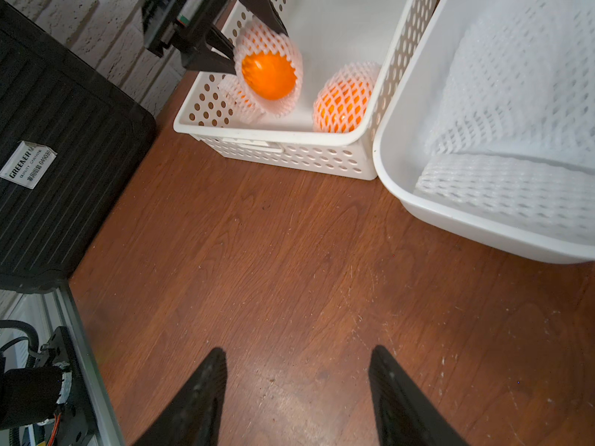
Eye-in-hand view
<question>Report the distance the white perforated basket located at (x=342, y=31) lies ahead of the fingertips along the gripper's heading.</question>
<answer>Looks like 34.2 centimetres.</answer>
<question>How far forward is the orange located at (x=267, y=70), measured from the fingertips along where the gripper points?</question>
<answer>Roughly 20.5 centimetres.</answer>
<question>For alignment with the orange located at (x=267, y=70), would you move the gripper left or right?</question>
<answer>Left, judging by the image.</answer>
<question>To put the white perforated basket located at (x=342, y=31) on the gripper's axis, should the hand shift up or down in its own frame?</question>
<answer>It's up in the gripper's frame.</answer>
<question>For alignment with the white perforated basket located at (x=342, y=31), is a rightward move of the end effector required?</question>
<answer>yes</answer>
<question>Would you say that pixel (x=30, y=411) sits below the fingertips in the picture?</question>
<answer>Yes.</answer>
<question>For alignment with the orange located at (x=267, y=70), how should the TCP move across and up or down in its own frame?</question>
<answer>You'd move 3.1 centimetres to the left and 9.9 centimetres up.</answer>
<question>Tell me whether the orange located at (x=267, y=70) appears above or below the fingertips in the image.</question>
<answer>In the image, the orange located at (x=267, y=70) is above the fingertips.</answer>
